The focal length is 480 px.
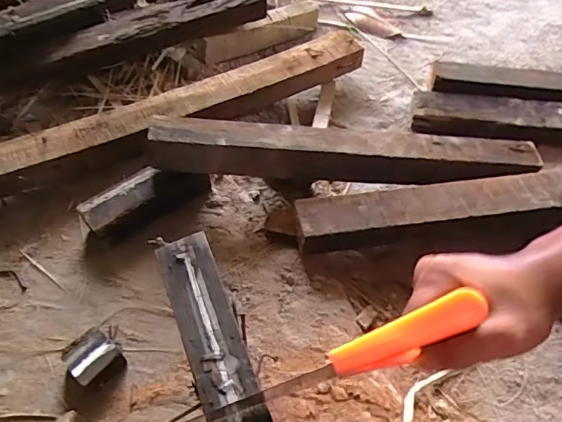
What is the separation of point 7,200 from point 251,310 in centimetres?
40.0

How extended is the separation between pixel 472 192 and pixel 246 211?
296mm

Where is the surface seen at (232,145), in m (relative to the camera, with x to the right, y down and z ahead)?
(-0.062, -0.083, 0.610)

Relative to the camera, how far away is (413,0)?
41.61 inches

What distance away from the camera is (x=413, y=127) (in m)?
0.785

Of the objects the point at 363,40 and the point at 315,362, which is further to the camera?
the point at 363,40

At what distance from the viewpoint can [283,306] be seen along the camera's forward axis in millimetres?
575

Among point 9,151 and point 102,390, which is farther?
point 9,151

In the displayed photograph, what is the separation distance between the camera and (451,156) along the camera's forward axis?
25.83 inches

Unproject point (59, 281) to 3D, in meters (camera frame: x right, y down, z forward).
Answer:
(-0.285, 0.091, 0.604)

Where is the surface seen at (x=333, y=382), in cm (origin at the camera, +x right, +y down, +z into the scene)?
(5.5, 18.1, 51.5)

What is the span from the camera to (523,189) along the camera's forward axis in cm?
63.8

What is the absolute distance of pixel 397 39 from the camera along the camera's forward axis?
3.150 feet

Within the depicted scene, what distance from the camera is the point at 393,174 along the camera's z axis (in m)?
0.663

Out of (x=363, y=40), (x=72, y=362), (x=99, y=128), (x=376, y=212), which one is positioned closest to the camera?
(x=72, y=362)

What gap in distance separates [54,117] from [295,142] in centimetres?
42.7

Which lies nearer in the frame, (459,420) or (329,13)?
(459,420)

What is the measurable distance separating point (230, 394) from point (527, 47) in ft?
2.828

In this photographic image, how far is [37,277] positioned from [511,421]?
1.902 ft

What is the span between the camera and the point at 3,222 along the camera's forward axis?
67.7cm

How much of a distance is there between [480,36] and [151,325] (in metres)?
0.815

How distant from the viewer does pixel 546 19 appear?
0.992 metres

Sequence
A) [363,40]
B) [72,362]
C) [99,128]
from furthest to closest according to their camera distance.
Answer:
[363,40] > [99,128] > [72,362]
